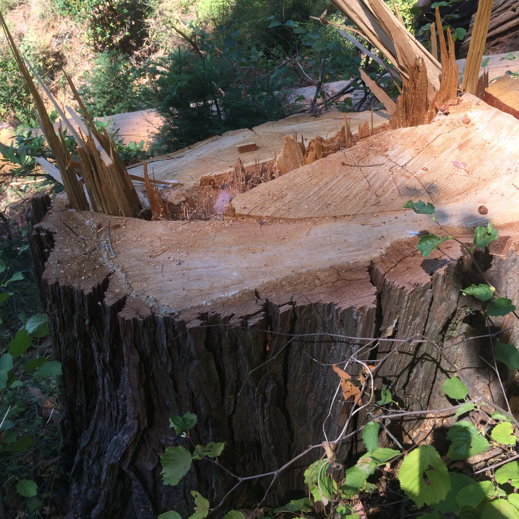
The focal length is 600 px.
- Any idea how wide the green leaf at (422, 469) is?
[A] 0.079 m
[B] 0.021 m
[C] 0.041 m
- [A]
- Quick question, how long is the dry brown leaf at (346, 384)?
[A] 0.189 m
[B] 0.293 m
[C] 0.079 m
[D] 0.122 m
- [C]
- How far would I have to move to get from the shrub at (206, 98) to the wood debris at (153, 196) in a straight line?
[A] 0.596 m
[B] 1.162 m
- [B]
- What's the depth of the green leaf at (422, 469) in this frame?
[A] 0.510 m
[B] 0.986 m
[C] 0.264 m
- [B]
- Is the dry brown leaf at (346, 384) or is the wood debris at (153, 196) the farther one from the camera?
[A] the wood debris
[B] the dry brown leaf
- [A]
